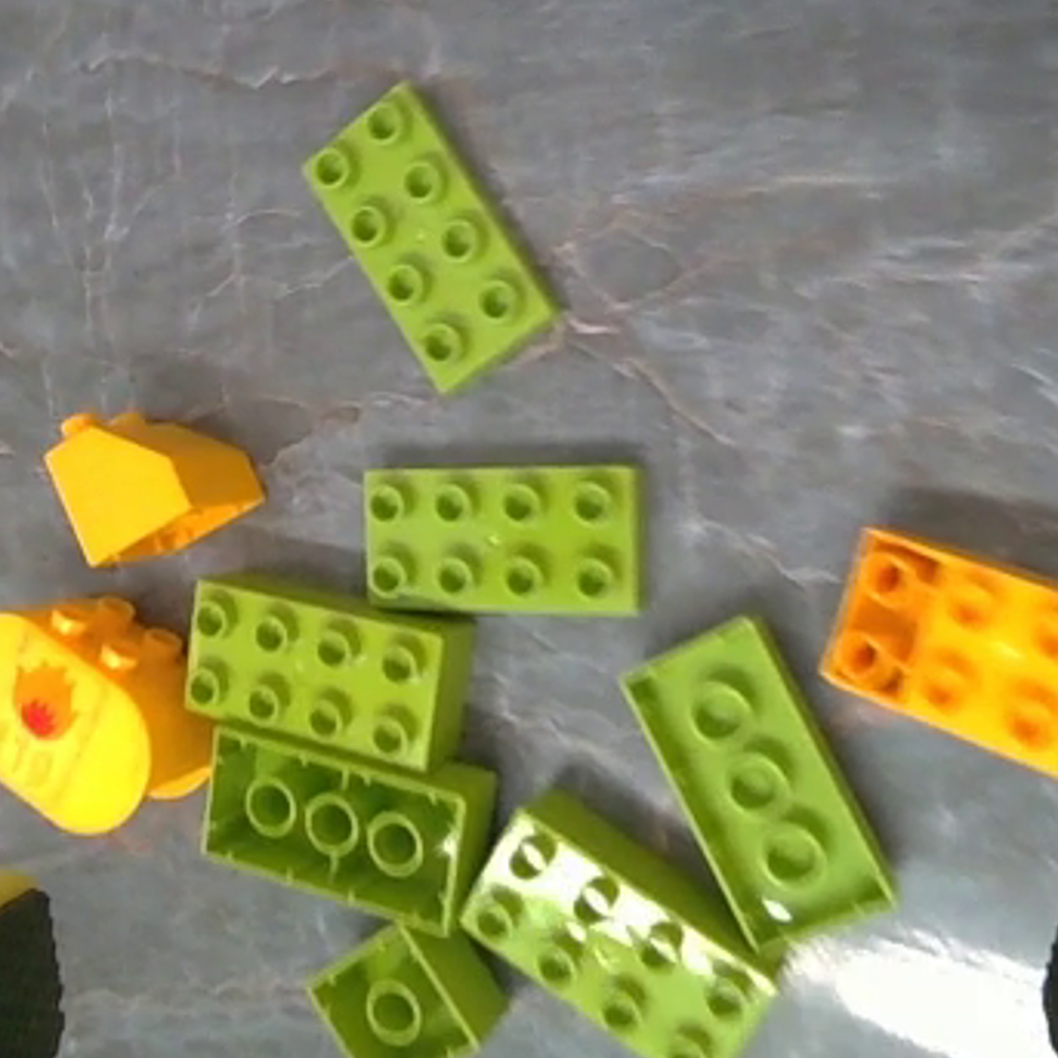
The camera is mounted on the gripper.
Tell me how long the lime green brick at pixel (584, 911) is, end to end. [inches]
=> 2.5
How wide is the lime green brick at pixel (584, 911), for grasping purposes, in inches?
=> 1.4
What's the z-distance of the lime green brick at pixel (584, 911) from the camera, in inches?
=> 9.9
